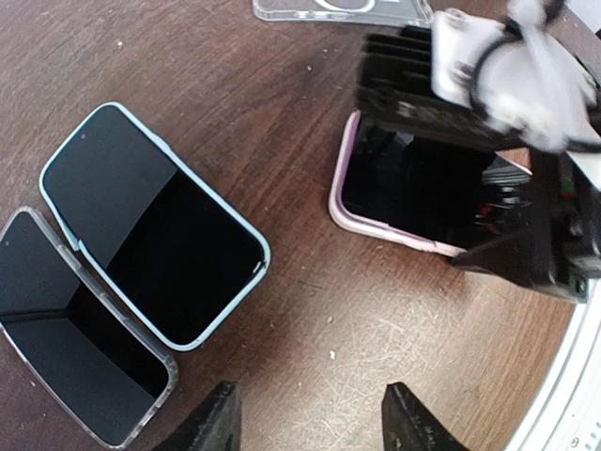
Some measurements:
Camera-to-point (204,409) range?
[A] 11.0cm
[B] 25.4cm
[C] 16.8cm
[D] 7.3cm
[D]
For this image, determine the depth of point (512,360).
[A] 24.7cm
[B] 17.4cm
[B]
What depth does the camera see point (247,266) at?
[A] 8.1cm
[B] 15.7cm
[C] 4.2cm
[B]
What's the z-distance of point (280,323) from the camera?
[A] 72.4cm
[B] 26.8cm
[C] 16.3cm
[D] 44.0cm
[C]
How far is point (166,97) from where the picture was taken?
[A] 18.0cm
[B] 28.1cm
[A]
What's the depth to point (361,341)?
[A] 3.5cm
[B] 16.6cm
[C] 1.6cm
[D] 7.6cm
[B]
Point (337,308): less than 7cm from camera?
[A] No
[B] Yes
[A]
